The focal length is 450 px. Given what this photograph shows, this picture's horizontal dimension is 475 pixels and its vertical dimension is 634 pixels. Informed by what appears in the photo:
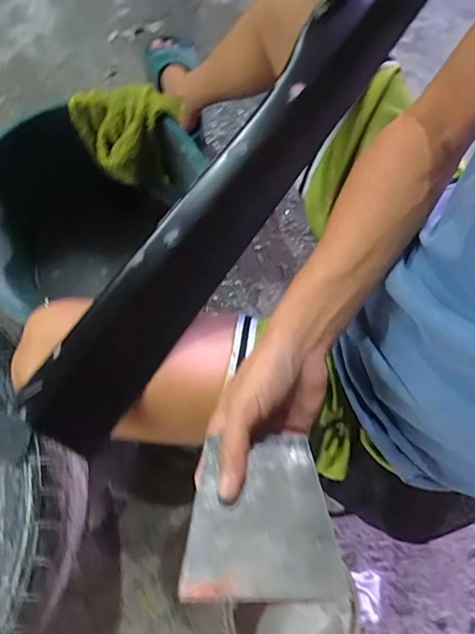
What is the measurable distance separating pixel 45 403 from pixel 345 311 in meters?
0.251

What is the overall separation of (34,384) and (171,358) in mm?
116

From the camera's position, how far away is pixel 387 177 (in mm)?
374

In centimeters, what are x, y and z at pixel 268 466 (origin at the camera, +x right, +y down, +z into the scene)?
(2.2, 10.7, 34.4)

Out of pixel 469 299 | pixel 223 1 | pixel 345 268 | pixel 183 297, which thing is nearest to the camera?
pixel 469 299

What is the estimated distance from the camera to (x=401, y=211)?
37.9 cm

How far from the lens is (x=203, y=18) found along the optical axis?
39.81 inches

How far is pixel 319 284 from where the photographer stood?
36.6 cm

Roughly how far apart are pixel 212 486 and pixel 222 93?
636 millimetres

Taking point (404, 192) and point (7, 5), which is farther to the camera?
point (7, 5)

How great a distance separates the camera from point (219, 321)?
48.8 centimetres

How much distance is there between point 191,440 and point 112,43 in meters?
0.934

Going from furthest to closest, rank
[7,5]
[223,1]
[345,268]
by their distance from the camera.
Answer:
[7,5] → [223,1] → [345,268]

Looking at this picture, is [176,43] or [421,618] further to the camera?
[176,43]

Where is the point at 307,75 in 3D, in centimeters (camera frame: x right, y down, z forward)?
(7.3, -25.0, 45.2)

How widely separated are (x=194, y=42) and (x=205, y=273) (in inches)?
31.03

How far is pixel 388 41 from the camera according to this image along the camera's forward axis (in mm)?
494

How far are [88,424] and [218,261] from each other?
182 millimetres

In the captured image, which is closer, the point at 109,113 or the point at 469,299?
the point at 469,299

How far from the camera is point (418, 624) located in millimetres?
779

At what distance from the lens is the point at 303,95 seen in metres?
0.450

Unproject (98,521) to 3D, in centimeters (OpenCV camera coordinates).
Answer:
(-23.0, 33.2, 77.0)

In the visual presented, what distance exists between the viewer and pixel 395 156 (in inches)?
14.65
